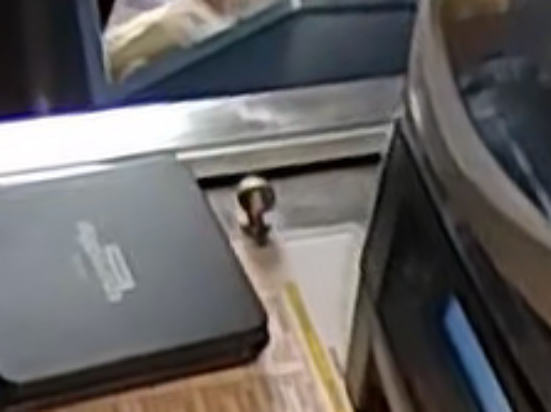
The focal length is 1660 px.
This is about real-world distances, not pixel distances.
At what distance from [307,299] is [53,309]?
12.9 cm

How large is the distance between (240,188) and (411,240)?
20.4cm

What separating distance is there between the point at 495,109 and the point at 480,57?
4.1 cm

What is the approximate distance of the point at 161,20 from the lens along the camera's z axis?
1.19 metres

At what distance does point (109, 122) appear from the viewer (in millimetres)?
868

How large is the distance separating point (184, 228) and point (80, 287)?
2.35 inches

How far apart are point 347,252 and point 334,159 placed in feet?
0.25

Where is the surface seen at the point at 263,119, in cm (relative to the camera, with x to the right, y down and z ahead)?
(-0.7, -4.6, 88.9)

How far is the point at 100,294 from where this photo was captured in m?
0.76

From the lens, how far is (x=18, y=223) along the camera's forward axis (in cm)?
77.3

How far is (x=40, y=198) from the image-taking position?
2.595ft

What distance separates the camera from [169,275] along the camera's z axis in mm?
765

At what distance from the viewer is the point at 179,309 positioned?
755 millimetres

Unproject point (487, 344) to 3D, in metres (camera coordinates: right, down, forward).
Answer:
(0.076, 0.050, 0.600)

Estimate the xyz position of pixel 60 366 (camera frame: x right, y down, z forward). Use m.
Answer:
(-0.094, 0.070, 0.724)

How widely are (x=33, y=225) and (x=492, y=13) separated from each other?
0.911 feet

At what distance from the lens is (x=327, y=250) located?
0.82 meters

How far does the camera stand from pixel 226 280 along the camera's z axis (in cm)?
77.1
